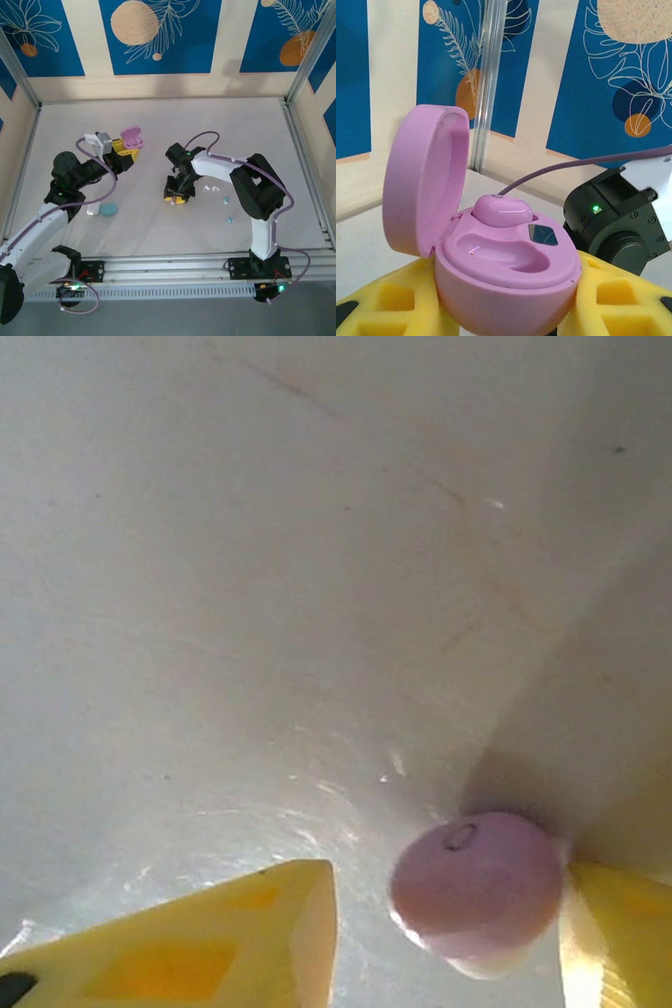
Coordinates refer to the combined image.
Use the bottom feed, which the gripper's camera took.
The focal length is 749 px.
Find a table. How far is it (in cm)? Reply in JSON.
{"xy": [214, 457], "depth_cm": 7.1}
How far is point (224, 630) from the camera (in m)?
0.086
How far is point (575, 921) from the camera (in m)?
0.085
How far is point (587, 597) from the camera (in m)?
0.066
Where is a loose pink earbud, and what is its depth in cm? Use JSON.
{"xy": [478, 884], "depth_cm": 8.6}
